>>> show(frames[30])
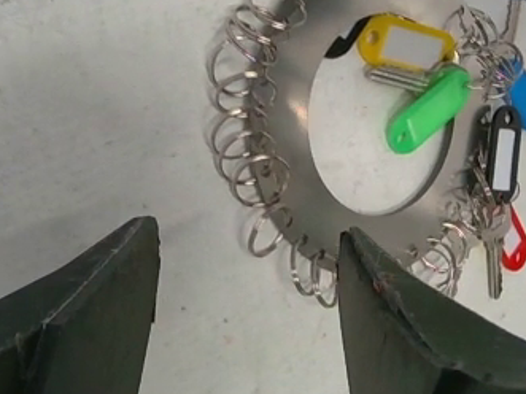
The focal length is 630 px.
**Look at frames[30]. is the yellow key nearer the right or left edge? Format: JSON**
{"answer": "right"}

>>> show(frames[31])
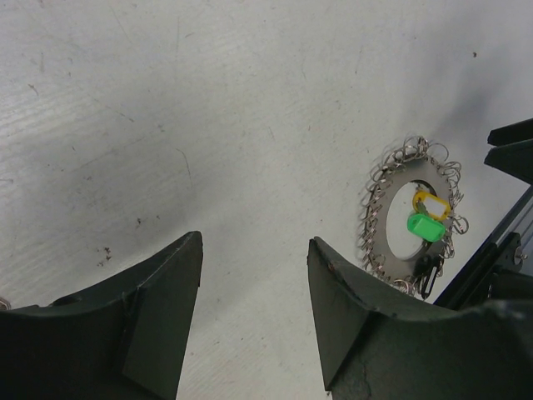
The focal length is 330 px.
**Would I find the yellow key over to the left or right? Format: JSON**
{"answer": "right"}

